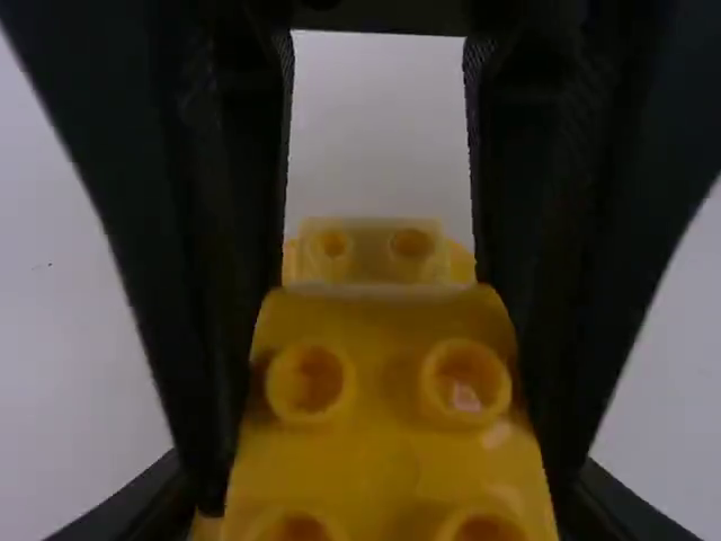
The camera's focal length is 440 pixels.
From where the picture was taken, the studded yellow blocks at (385,395) is about 0.05 m away.
The end effector points straight at the studded yellow blocks at (385,395) after shifting 0.00 m to the right and 0.04 m up.
